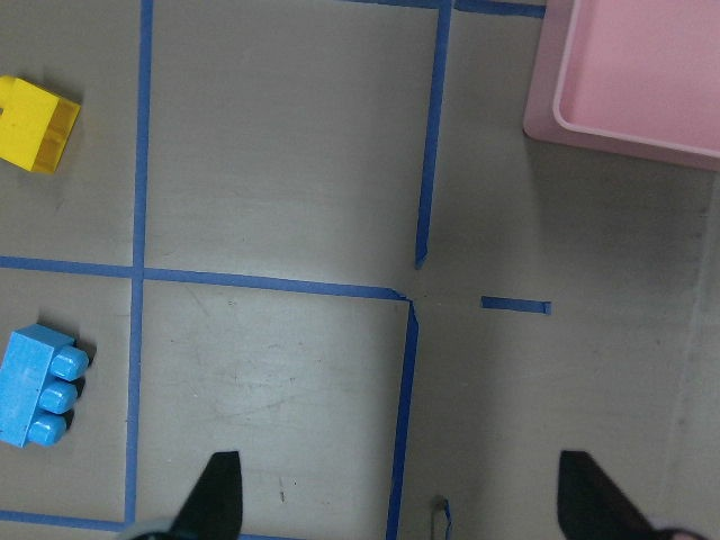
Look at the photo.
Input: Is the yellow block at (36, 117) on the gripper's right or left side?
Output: Hmm, left.
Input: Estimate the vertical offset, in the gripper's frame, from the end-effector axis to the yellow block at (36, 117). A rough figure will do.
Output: You'd move 0.15 m up.
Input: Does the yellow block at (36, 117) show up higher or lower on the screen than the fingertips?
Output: The yellow block at (36, 117) is higher in the photo.
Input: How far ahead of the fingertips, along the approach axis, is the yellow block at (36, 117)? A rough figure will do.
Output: Approximately 0.26 m.
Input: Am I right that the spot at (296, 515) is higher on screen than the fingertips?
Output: No.
